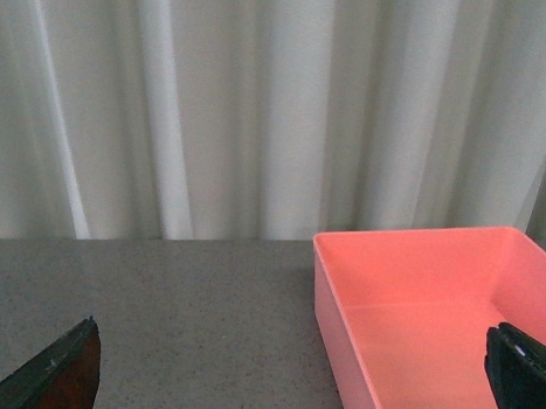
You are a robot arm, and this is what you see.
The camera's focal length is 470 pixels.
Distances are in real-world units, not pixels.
The distance separating point (364, 264) and point (104, 351) is roughly 30.6 cm.
In this image, the depth of point (55, 164) is roughly 67.5 cm.
Point (495, 171) and point (205, 408) differ in depth, and the closer of them is point (205, 408).
